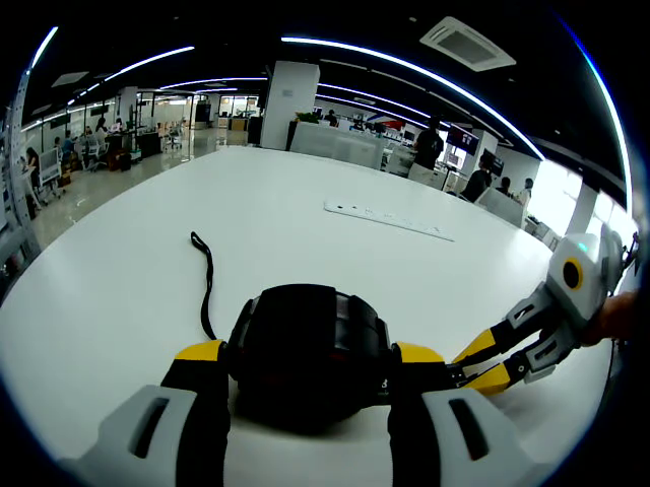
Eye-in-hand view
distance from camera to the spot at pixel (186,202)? 31.8 cm
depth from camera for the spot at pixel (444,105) 399.4 cm
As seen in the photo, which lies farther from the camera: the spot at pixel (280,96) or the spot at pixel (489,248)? the spot at pixel (280,96)
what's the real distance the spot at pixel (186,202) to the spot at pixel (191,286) 21.0 cm
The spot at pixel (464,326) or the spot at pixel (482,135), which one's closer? the spot at pixel (464,326)
